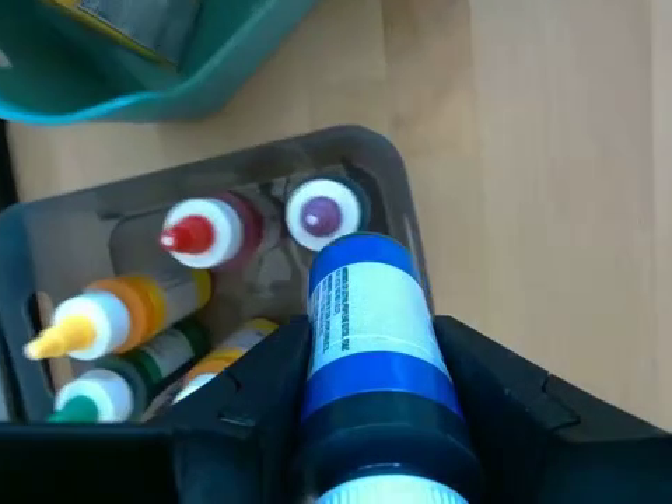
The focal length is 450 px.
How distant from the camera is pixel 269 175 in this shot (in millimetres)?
267

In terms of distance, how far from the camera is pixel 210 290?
28.0cm

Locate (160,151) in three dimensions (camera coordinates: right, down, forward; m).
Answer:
(-0.107, -0.061, 0.274)

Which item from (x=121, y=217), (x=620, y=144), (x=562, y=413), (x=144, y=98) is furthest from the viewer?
(x=121, y=217)

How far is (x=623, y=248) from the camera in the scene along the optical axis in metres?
0.257

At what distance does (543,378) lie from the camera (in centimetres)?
7.3

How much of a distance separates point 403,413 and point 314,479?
0.017m

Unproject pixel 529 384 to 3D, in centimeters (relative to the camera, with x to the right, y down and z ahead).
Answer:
(3.0, 2.1, 7.1)

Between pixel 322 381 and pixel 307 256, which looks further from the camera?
pixel 307 256

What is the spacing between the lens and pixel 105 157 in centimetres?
27.8

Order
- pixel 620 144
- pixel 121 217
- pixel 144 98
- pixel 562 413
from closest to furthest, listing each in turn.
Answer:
pixel 562 413, pixel 144 98, pixel 620 144, pixel 121 217

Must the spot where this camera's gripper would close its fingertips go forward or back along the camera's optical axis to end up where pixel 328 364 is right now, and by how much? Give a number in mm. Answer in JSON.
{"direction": "back", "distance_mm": 28}

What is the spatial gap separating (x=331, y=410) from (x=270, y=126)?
22.3 centimetres

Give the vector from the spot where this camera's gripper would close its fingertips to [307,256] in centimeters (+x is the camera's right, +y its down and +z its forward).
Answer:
(-2.5, -1.7, 16.2)

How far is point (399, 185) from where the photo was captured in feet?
0.863

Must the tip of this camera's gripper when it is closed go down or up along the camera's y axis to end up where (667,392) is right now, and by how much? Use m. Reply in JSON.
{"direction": "down", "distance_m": 0.062}

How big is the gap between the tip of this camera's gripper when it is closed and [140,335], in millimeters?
134

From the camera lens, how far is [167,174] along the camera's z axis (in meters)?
0.271

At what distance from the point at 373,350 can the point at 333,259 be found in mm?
42

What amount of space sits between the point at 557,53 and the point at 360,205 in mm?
160

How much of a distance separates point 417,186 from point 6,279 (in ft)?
0.854

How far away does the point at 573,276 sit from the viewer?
0.857 feet

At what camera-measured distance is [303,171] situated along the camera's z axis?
0.873 feet

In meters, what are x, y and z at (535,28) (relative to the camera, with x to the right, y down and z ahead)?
(0.109, -0.122, 0.249)

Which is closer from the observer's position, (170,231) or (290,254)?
(170,231)

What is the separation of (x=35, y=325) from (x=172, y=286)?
0.425 feet
